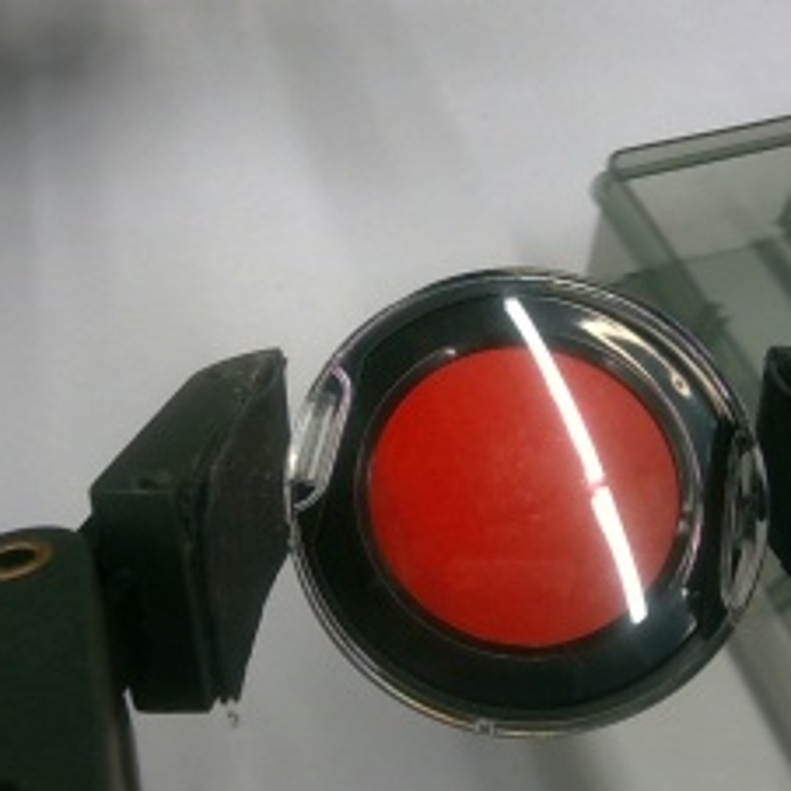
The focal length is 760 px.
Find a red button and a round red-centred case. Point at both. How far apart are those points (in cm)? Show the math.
Red button: pixel (526, 568), depth ~ 9.0 cm
Round red-centred case: pixel (526, 498), depth ~ 9.1 cm
Difference in the image plane ~ 0.8 cm
Depth difference = 9.1 - 9.0 = 0.1 cm
Straight-line distance = sqrt(difference in the image plane**2 + depth difference**2) = sqrt(0.8**2 + 0.1**2) = 0.8 cm
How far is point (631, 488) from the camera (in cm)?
9.1
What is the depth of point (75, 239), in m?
0.210
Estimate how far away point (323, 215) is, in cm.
21.8
